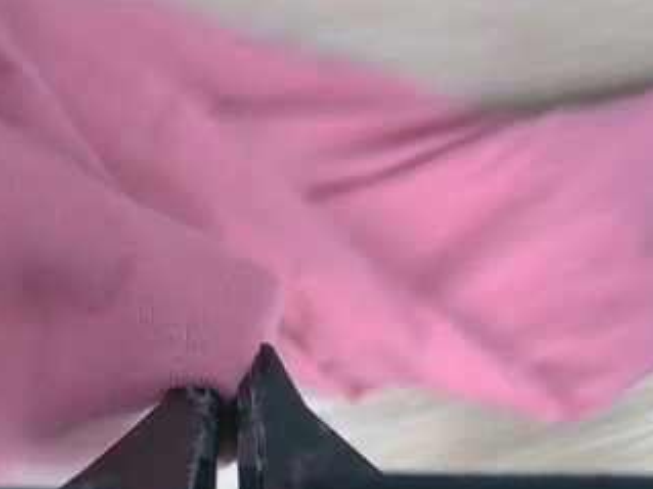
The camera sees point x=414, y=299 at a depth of 0.296 m.
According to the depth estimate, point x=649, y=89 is 0.365 m from the camera.
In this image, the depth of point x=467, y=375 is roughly 0.307 m.
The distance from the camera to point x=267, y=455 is 0.092 m.
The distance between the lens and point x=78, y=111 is 0.250 m.
